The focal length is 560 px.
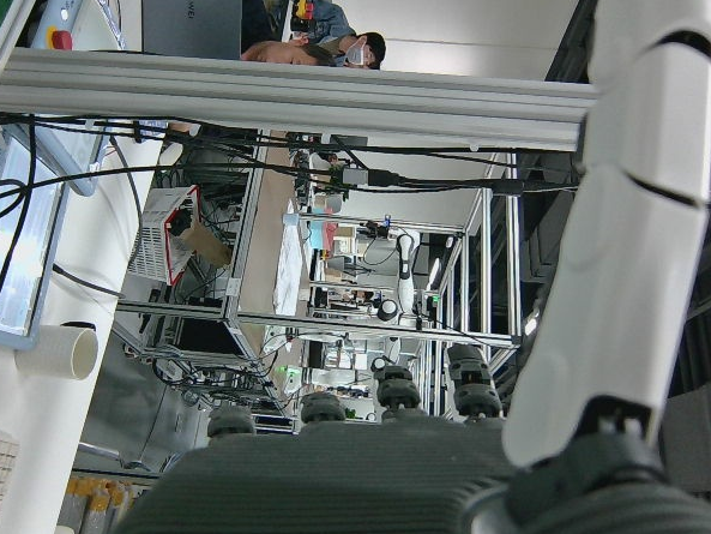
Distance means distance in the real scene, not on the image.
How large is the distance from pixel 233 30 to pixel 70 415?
0.847 m

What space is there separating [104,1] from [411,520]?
1.008m

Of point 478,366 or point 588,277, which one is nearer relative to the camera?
point 588,277

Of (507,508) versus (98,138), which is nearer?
(507,508)

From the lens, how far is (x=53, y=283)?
941 millimetres

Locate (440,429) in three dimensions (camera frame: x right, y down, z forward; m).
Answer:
(0.016, 0.031, 0.105)

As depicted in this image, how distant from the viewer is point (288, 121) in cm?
53.4

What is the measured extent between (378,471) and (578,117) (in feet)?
1.693

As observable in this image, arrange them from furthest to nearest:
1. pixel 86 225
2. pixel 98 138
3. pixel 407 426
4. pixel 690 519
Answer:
pixel 86 225
pixel 98 138
pixel 407 426
pixel 690 519

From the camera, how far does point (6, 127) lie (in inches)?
26.76

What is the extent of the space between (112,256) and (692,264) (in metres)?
1.213

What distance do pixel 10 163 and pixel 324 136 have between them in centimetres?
45.2

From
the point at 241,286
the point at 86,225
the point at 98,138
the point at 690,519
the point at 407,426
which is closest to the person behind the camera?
the point at 690,519

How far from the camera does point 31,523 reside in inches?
36.51

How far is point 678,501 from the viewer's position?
0.214ft

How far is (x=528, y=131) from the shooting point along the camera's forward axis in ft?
1.734

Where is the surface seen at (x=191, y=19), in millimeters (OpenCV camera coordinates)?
(-354, -532, 1198)

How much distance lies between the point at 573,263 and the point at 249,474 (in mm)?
59

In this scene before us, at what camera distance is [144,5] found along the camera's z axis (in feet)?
3.933

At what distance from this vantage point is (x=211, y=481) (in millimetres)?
86

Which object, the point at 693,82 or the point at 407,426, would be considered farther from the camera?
the point at 407,426

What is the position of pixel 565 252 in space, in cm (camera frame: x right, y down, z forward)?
(3.1, -0.2, 8.2)

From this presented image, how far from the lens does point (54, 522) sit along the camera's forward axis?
99.9 centimetres
